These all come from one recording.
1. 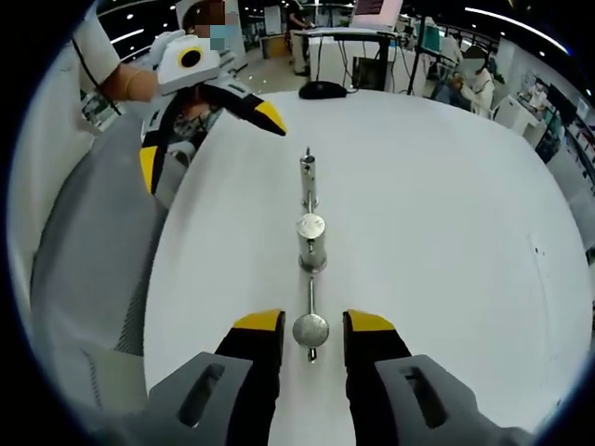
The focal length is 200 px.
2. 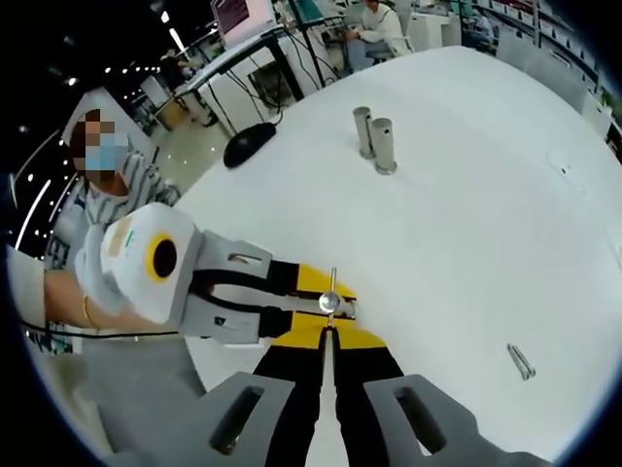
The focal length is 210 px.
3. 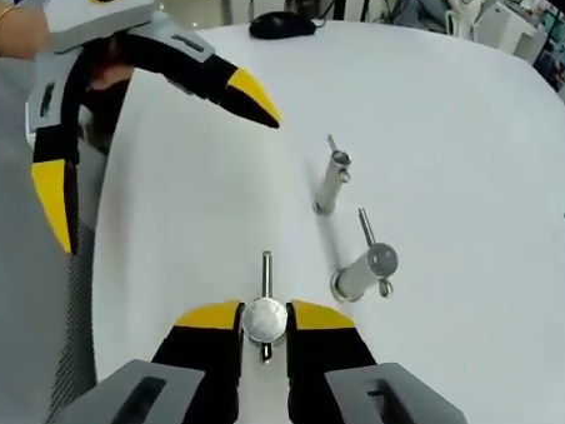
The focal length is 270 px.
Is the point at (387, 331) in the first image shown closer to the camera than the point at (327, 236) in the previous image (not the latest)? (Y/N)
Y
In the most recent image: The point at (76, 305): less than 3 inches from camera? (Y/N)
N
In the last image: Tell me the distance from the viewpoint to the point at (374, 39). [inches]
14.7 inches
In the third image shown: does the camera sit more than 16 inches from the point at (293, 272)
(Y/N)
N
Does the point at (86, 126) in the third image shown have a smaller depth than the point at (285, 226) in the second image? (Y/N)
N
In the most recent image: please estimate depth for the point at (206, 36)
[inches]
13.8 inches
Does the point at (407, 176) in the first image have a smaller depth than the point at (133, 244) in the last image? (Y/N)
N
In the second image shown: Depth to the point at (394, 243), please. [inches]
7.2 inches
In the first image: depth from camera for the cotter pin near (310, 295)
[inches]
6.5 inches
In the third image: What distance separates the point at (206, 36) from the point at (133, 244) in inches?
13.9 inches
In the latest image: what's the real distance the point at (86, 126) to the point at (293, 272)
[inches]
23.1 inches
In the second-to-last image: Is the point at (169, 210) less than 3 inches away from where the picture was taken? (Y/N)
N
